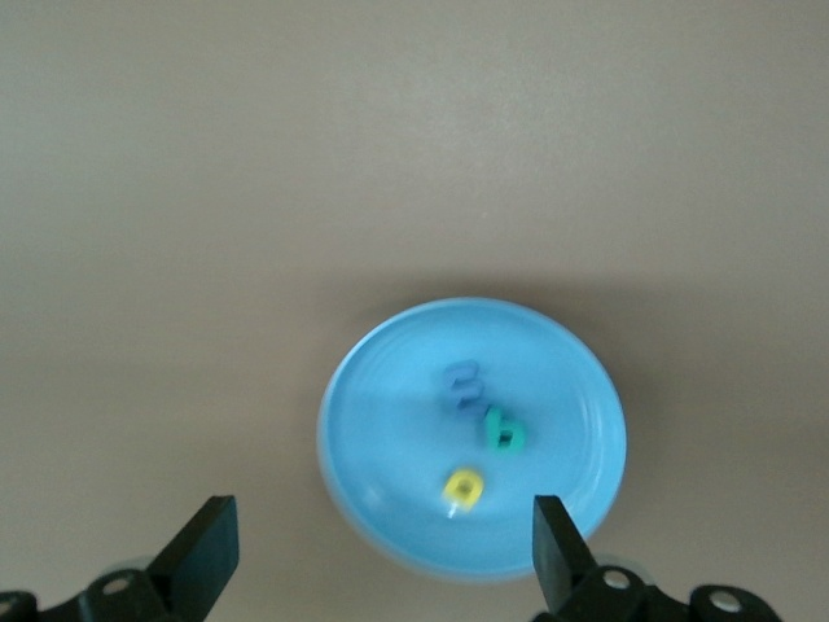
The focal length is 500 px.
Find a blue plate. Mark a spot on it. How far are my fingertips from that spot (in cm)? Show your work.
Where the fingertips would meet: at (387, 506), depth ≈ 16.4 cm
Blue plate: at (389, 375), depth ≈ 34.0 cm
Ahead = object depth - fingertip depth = 34.0 - 16.4 = 17.6 cm
Right of the fingertips ≈ -0.9 cm
Down from the fingertips ≈ -2.3 cm
Distance = sqrt(ahead^2 + right^2 + down^2) = sqrt(17.6^2 + (-0.9)^2 + (-2.3)^2) = 17.8 cm
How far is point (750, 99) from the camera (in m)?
0.281
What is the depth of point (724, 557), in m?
0.345
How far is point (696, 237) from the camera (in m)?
0.301
